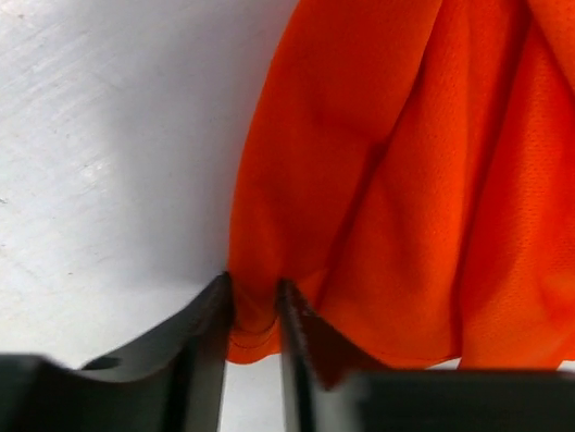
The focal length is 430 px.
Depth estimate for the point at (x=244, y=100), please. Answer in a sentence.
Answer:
The camera is separated from the point at (x=244, y=100) by 0.114 m.
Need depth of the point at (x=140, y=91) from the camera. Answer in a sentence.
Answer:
The camera is separated from the point at (x=140, y=91) by 0.107 m.
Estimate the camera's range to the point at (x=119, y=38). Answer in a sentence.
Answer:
The z-distance from the camera to the point at (x=119, y=38) is 0.099 m.
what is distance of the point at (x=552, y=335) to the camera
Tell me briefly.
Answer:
The camera depth at the point at (x=552, y=335) is 0.160 m.
